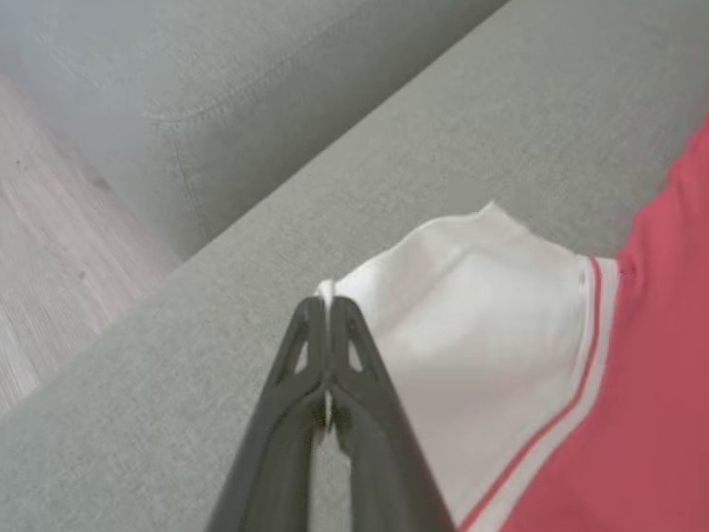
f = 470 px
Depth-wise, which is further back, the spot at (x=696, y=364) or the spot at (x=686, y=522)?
the spot at (x=696, y=364)
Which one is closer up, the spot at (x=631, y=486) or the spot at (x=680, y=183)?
the spot at (x=631, y=486)
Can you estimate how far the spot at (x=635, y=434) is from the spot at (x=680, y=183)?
12.3 cm
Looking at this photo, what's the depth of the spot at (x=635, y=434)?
17.7 cm
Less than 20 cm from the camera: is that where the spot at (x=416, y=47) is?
no
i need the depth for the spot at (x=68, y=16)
45.7 cm
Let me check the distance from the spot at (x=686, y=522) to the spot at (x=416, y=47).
44.2 cm
